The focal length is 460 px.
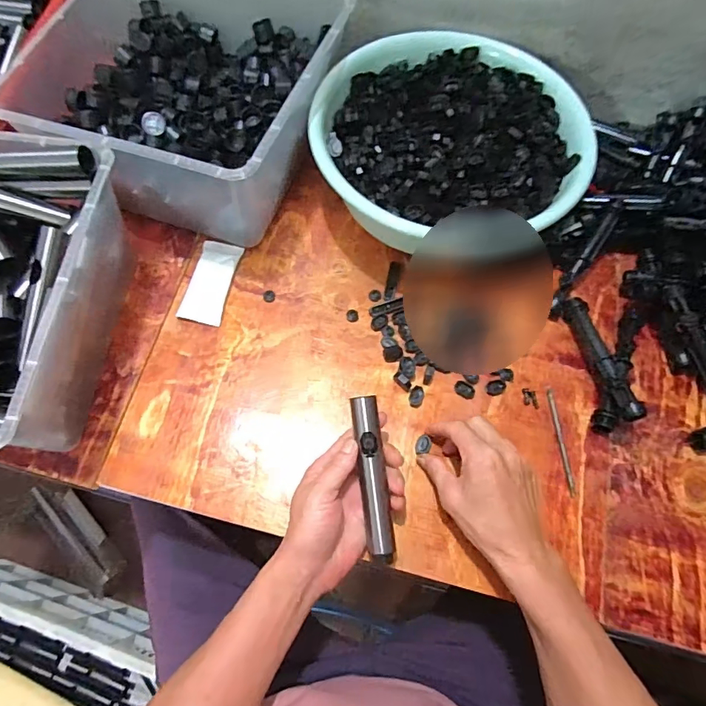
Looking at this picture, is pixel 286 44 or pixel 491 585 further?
pixel 286 44

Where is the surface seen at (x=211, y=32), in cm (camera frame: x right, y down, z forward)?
(-18.4, -40.5, 59.8)

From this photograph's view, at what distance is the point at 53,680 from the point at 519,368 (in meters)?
0.982

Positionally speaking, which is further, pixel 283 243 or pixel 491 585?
pixel 283 243

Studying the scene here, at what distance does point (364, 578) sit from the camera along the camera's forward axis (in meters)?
1.005

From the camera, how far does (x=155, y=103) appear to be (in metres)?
0.560

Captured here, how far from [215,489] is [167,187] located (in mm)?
332

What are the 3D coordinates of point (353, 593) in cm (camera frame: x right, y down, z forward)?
(-0.4, 52.8, 99.0)

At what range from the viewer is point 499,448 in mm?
417

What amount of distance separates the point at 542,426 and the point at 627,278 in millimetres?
199

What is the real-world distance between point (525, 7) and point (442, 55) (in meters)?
0.095

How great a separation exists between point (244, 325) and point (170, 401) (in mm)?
117

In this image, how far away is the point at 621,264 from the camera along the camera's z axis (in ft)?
1.906

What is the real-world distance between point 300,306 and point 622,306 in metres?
0.370

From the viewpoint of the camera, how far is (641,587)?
1.459 ft

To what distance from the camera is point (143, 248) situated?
0.559 m

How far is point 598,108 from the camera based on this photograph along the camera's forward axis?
0.630 metres

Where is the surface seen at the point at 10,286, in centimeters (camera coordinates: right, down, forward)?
(-34.0, -6.5, 43.6)

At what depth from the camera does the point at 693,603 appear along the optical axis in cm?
44.1

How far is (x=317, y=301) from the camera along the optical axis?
21.35 inches

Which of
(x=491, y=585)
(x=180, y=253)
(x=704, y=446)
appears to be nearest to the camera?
(x=491, y=585)

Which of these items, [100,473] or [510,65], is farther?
[510,65]

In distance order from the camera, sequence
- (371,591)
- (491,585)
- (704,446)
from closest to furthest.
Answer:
(491,585) < (704,446) < (371,591)
